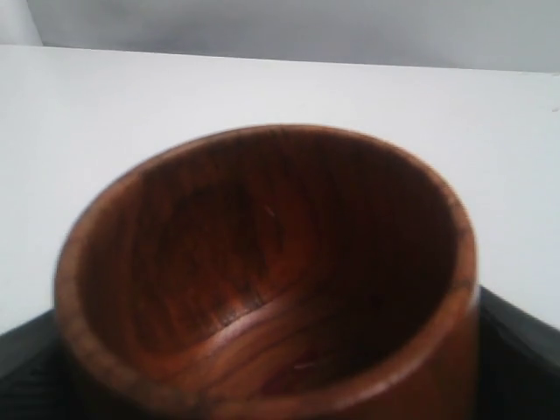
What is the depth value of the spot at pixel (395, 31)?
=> 0.332 metres
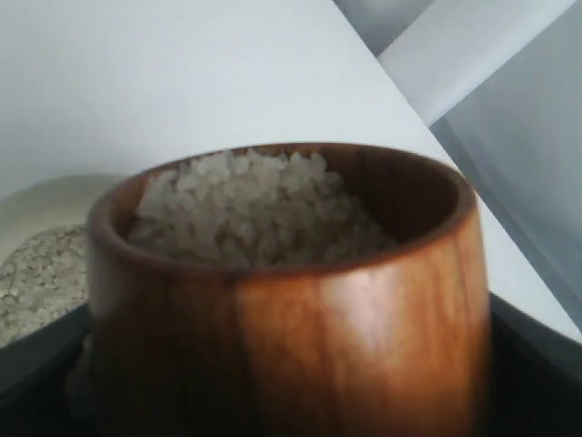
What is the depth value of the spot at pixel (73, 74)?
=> 0.286 metres
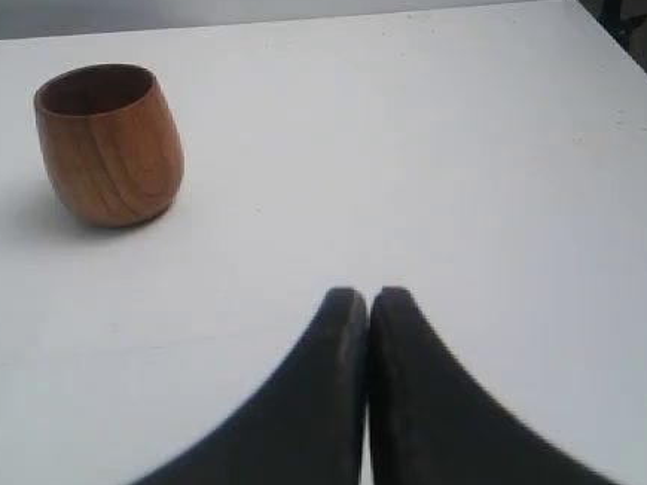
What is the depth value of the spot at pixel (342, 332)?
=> 0.110 metres
